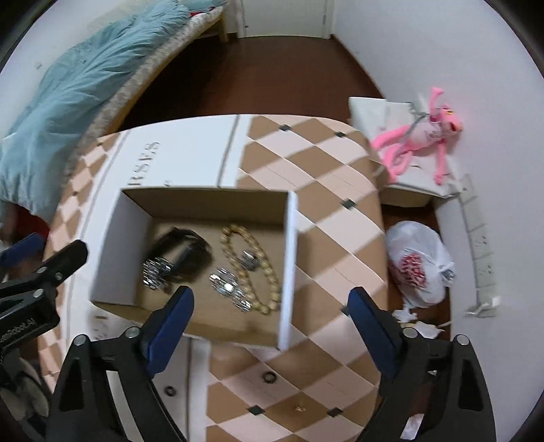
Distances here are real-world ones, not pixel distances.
> Distance, the point at [93, 222] to the point at [410, 337]? Reply in plain English.
The distance is about 380 mm.
> How far is it from the point at [194, 298] over to the point at [214, 344]? Reply in plain English.
Somewhere around 53 mm.
> So how far away from us is the point at [409, 354] in this picture? Reply in plain English.
Roughly 54 mm.
> distance from the point at [315, 73] to the point at [409, 354]? Reply in plain English.
I'd say 1527 mm.
> Work out how far the point at [214, 344] is from the camera's viewpoint. Reply in plain English.
Approximately 186 mm.
> Camera-to-point at [410, 337] range? Reply in plain English.
Somewhere near 62 mm.
> Quick one: depth of the point at [187, 311]? Reply in plain English.
Approximately 99 mm.
> Is it the point at [315, 73] or the point at [93, 222] that's closer to the camera? Reply in plain English.
The point at [93, 222] is closer to the camera.
